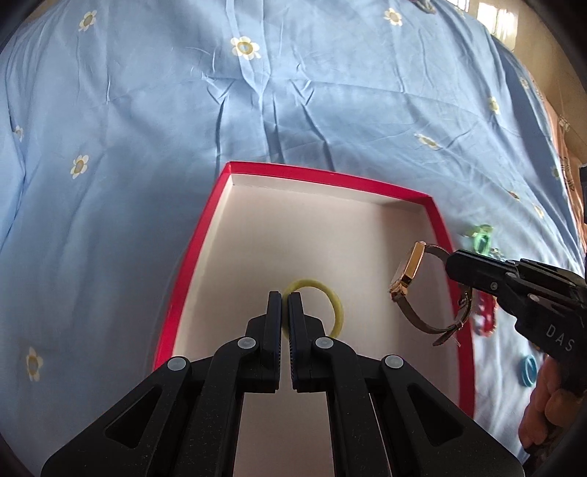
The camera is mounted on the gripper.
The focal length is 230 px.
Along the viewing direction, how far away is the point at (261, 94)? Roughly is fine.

Approximately 28 centimeters.

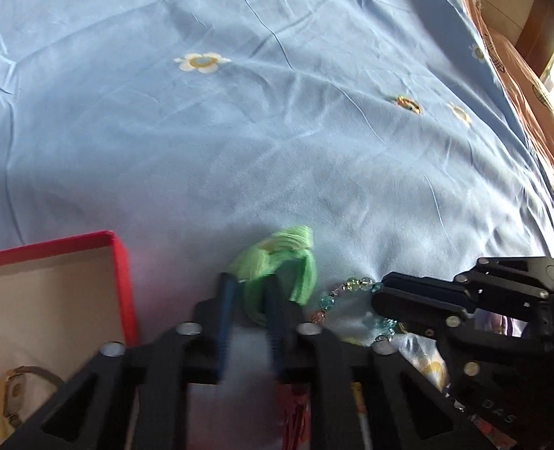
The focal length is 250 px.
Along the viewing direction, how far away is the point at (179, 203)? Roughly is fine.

Approximately 13 centimeters.

